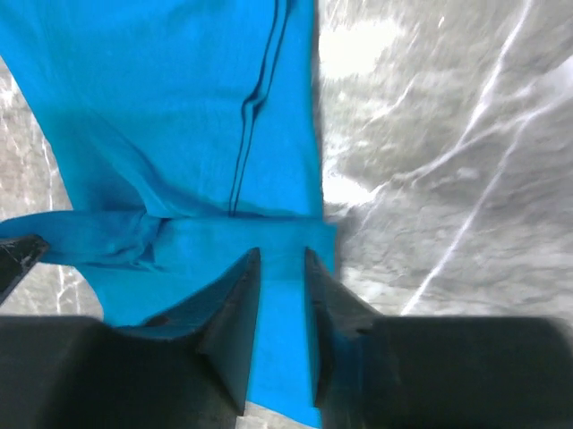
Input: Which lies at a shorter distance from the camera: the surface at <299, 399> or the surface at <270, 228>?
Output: The surface at <270, 228>
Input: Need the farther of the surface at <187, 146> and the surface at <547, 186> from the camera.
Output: The surface at <187, 146>
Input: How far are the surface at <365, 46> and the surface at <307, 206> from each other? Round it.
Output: ~0.09 m
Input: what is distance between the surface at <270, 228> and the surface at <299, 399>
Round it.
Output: ~0.13 m
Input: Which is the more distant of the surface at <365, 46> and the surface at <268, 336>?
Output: The surface at <268, 336>
